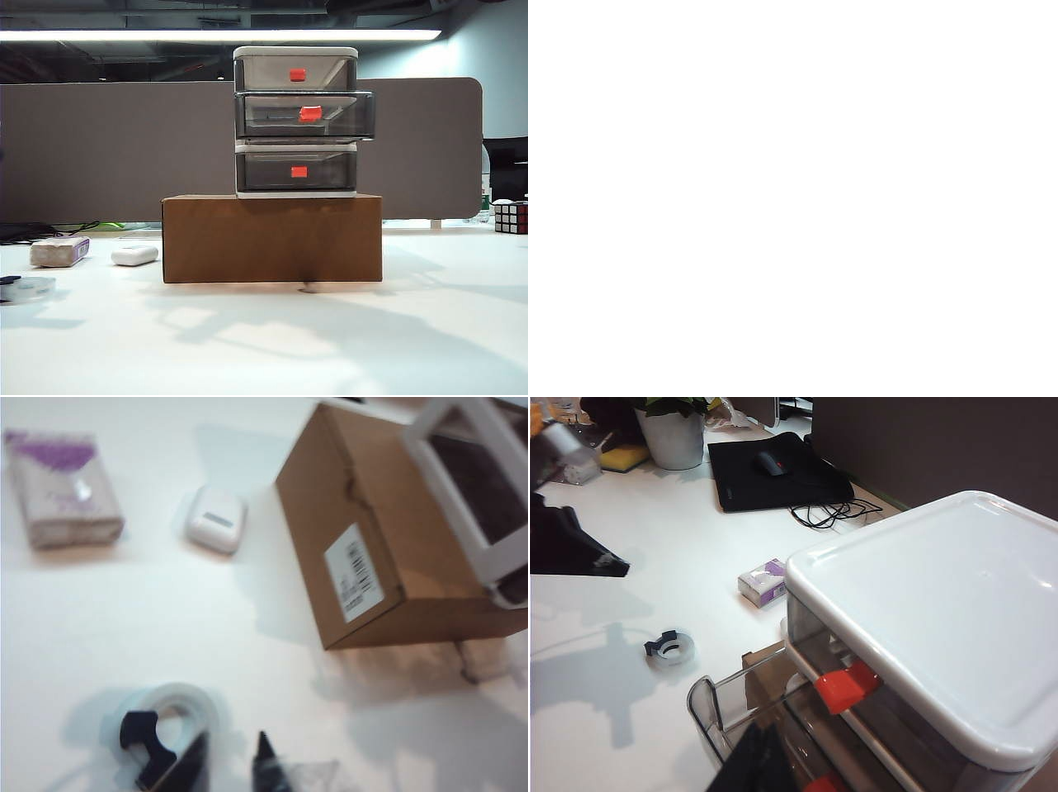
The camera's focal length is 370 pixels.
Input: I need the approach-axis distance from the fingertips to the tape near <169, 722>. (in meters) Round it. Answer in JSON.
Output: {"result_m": 0.09}
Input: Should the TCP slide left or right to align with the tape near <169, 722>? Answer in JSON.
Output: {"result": "left"}
